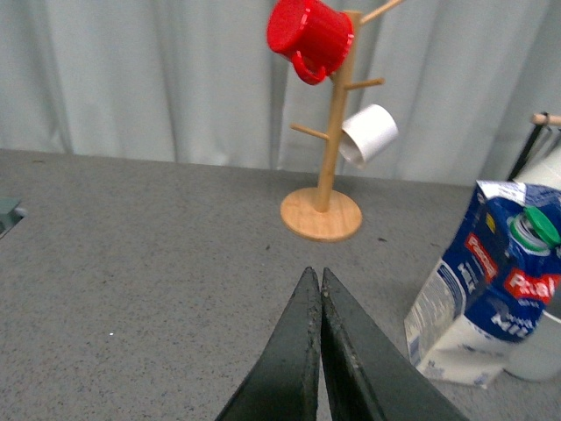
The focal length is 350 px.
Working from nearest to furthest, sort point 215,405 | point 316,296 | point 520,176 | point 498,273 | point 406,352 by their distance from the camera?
1. point 316,296
2. point 498,273
3. point 215,405
4. point 406,352
5. point 520,176

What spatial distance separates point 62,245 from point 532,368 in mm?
580

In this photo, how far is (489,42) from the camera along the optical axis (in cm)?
53.1

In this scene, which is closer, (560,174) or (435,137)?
(560,174)

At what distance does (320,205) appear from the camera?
1.814 feet

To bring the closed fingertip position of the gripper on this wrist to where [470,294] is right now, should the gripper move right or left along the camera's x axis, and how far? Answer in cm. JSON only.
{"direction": "right", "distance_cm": 15.2}

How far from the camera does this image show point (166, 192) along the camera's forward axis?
0.599 m

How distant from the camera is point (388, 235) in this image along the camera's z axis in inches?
21.51

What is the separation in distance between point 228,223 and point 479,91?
0.467 meters

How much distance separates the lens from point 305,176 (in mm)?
671

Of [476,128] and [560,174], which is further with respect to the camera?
[476,128]

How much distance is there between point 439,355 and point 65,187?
0.608 metres

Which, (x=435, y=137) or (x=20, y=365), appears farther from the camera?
(x=435, y=137)

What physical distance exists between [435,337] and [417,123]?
41.6 centimetres

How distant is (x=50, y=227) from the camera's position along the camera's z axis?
1.666 feet

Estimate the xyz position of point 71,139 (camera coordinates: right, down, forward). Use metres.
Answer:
(-0.405, -0.148, 0.673)

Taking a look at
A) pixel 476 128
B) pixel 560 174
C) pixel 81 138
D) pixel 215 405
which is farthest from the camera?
pixel 81 138

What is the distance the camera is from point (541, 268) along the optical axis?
0.245 m

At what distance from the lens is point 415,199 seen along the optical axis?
634 millimetres

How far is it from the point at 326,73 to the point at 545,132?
1.274 feet

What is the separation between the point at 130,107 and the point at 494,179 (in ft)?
2.331

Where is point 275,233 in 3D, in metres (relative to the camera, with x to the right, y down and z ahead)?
(-0.007, 0.026, 0.529)

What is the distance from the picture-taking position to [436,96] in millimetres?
590

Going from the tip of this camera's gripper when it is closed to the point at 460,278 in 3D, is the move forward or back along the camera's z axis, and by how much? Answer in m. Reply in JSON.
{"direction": "forward", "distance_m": 0.217}

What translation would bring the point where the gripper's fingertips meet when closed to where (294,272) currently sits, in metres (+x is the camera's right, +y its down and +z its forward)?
(0.009, 0.056, 0.365)

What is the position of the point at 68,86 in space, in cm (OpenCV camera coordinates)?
(-37.1, -22.8, 60.9)

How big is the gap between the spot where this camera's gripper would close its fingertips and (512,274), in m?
0.213
